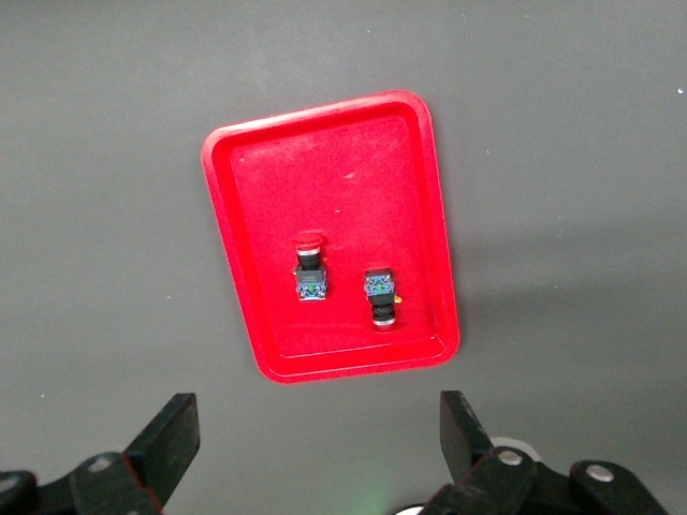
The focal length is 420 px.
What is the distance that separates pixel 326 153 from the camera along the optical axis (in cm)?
49.0

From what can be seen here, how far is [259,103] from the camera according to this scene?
0.481 m

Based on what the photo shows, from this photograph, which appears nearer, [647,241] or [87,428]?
[647,241]

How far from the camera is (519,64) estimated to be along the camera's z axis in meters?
0.448

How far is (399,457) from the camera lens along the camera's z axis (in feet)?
1.944

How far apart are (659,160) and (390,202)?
303mm

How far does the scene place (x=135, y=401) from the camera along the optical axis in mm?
607

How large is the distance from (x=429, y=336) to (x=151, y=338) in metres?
0.381

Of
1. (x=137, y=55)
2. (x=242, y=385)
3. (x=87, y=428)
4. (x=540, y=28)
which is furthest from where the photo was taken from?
(x=87, y=428)

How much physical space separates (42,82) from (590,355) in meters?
0.757

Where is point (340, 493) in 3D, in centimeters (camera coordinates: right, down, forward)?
(-0.9, 34.5, 61.8)

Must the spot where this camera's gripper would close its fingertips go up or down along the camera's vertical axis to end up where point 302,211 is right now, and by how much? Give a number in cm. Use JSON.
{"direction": "up", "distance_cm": 12.4}

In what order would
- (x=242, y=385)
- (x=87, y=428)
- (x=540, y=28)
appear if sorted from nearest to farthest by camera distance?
(x=540, y=28) < (x=242, y=385) < (x=87, y=428)

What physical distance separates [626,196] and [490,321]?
0.695 feet

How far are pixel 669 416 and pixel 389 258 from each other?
1.394 ft

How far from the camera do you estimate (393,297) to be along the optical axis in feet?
1.635

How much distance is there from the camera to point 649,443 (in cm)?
55.2

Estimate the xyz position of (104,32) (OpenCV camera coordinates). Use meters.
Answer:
(-0.279, -0.265, 0.475)

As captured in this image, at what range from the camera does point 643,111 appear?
0.449 m

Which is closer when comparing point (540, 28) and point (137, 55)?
point (540, 28)

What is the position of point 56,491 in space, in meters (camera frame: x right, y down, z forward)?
(-0.072, 0.057, 0.103)

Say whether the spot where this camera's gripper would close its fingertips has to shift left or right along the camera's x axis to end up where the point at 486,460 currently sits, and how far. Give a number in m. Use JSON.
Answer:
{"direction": "right", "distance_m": 0.046}

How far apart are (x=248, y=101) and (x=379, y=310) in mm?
290

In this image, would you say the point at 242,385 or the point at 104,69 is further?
the point at 242,385

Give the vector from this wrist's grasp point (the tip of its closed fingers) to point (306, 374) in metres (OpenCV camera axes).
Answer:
(-0.043, 0.086, 0.382)

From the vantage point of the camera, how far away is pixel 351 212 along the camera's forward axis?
0.506m

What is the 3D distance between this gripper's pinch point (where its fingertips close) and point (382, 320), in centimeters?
34.6
